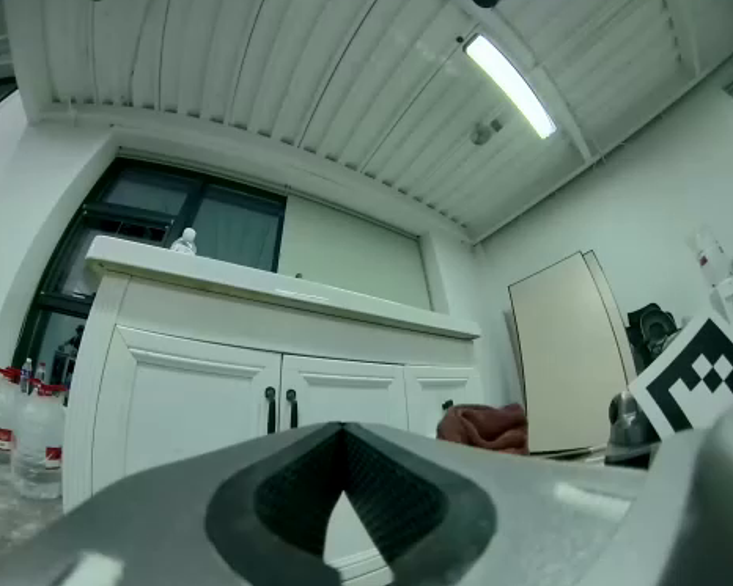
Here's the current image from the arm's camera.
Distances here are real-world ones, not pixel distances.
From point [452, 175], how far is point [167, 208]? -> Best guess: 292 centimeters.
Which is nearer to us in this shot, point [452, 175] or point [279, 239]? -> It's point [279, 239].
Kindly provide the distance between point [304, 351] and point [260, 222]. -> Around 195 centimeters, point to point.
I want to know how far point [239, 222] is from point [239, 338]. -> Approximately 192 centimeters.
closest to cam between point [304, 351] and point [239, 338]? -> It looks like point [239, 338] is nearer.
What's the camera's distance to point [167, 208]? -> I'd estimate 158 centimeters.
